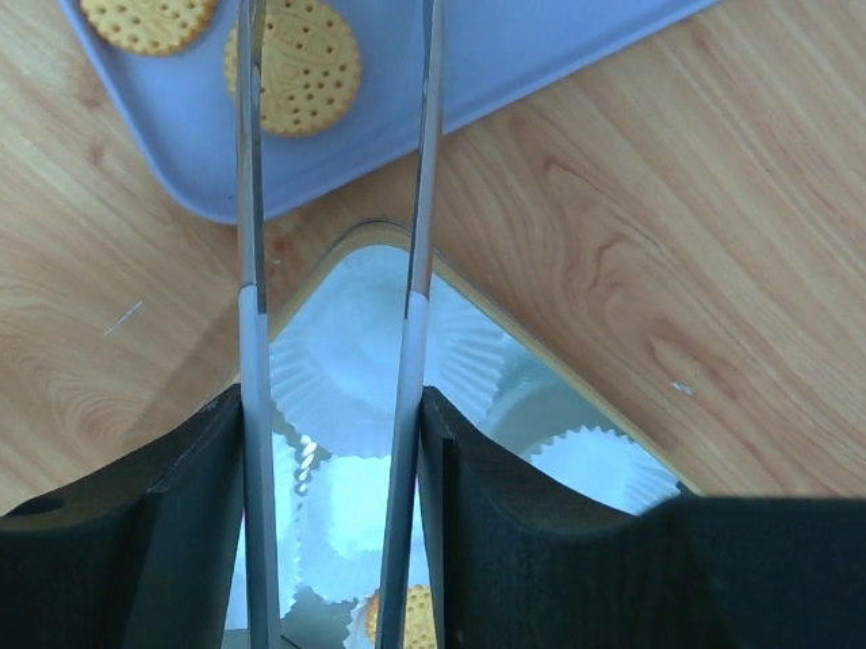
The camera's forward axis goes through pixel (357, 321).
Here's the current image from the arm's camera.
**Question:** Estimate the white paper cup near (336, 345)'s position minus the fingertip point, component-wise along the camera axes x right, y down, z forward, in centimetres.
**Answer:** (-0.2, -1.0, 8.1)

**Question:** what's the x/y/z offset of the cookie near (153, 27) from the fingertips in centimetres? camera axes: x right, y down, z forward
**Answer:** (-6.5, -12.2, 5.2)

